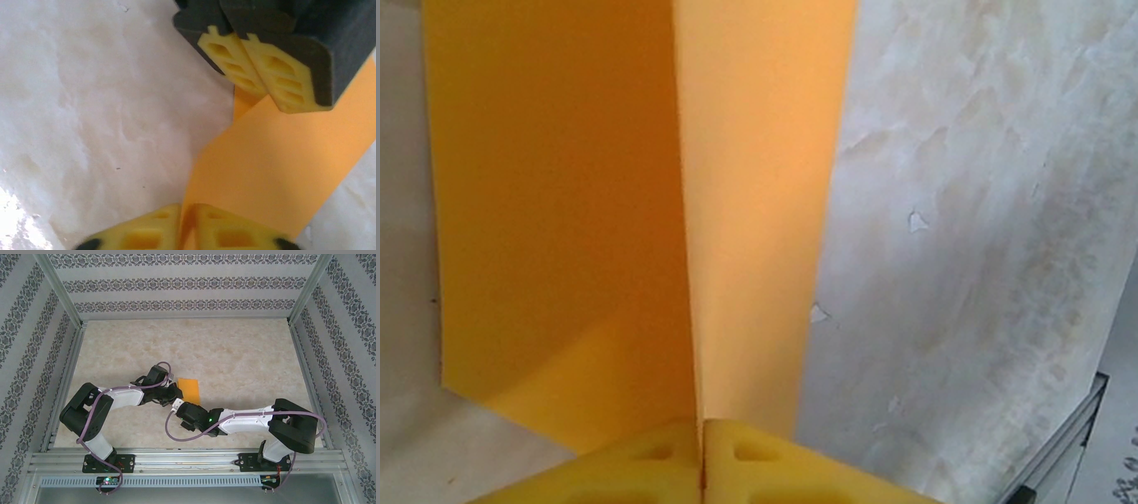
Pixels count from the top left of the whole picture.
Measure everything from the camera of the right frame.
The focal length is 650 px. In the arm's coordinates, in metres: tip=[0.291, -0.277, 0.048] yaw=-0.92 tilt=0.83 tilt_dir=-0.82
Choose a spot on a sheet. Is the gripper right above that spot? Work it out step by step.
Sheet: at (561, 142)
Going straight down, the gripper lands at: (565, 360)
Offset right in the picture: about -0.011 m
Offset up in the picture: about 0.045 m
Picture right, in the arm's axes = (cos(yaw), sin(yaw)) = (cos(-0.92), sin(-0.92)) = (0.606, -0.796)
Picture up, in the arm's axes = (-sin(yaw), cos(yaw)) = (0.796, 0.606)
Move = offset right * picture right + offset up * picture up = -0.011 * (0.606, -0.796) + 0.045 * (0.796, 0.606) = (0.029, 0.036) m
Goal = tip + move = (0.291, -0.277) + (0.029, 0.036) = (0.320, -0.241) m
Length of the move = sqrt(0.029^2 + 0.036^2) = 0.046 m
Lined up (within 0.02 m)? 0.046 >= 0.02, so no
